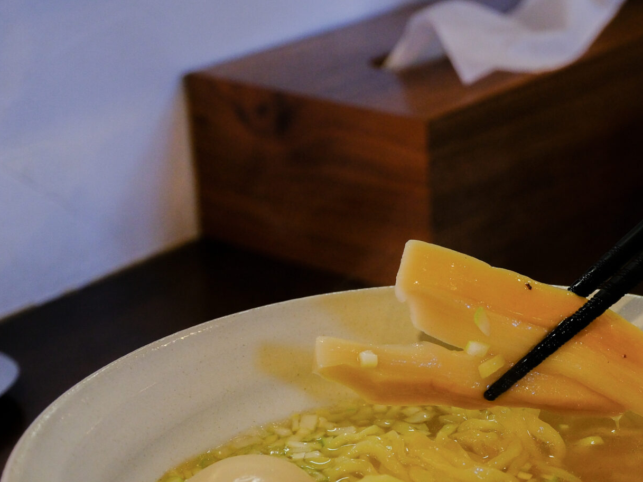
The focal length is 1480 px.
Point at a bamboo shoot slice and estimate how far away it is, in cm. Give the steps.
Pixel: (445, 377)
Opposite edges: (315, 358), (623, 407)
Span in the image = sqrt((623 - 315)^2 + (407 - 358)^2) = 312 px
Actual span ≈ 8.0 cm
Depth = focal length * actual span / span in the image = 1480 * 8.0 / 312 = 37.9 cm
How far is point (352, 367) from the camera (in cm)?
37.6
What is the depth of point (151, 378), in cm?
36.4
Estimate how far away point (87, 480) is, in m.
0.34
